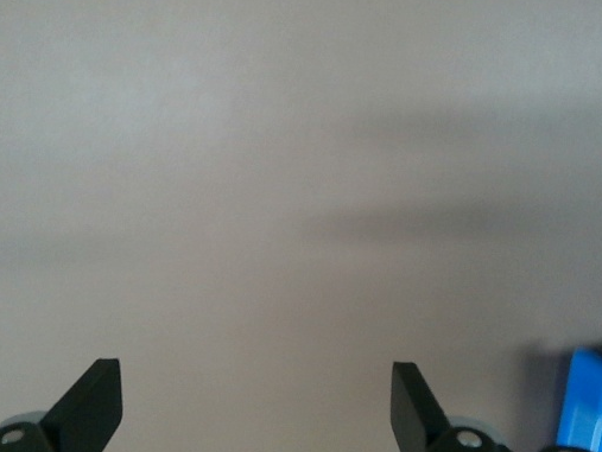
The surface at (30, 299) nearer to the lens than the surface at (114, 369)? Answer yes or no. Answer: no
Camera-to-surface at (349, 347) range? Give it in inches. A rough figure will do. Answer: 19 in
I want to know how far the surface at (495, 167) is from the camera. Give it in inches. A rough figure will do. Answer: 17 in
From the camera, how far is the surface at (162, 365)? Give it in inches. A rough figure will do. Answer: 20 in
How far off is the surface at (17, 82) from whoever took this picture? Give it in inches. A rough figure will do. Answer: 17 in
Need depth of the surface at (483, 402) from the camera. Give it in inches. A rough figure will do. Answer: 20 in
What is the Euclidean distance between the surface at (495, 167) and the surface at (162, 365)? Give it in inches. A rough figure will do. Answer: 16 in
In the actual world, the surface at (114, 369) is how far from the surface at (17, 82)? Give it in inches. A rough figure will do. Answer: 16 in
